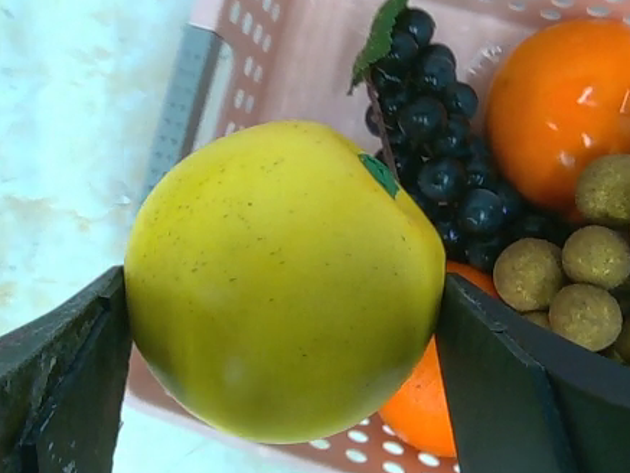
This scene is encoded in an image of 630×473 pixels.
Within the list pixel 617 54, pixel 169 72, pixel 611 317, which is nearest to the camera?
pixel 611 317

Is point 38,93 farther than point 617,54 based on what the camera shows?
Yes

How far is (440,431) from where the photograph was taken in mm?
217

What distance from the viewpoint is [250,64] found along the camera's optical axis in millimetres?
245

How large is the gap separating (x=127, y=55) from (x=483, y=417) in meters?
0.257

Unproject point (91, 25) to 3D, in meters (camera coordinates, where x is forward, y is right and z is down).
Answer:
(0.290, -0.119, -0.112)

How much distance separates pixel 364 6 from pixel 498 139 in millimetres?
96

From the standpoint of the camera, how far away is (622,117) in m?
0.211

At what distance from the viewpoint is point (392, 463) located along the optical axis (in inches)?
8.66

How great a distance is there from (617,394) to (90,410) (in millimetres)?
86

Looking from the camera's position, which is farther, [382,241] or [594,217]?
[594,217]

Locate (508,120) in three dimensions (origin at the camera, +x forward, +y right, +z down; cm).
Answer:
(23.1, 8.0, -4.8)

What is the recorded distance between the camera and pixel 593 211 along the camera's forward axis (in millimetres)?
197

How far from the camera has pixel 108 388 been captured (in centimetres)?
11.4

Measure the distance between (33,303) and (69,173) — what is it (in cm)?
7.4

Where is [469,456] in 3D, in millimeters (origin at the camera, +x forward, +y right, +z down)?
(119, 32, 45)

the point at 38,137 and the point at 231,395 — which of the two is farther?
the point at 38,137

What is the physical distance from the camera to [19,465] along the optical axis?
0.078 metres

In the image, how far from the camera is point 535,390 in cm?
8.6

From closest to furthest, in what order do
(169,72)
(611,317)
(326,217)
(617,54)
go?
(326,217) → (611,317) → (617,54) → (169,72)

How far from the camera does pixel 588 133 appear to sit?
0.214 metres

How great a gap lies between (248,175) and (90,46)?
22.1 cm
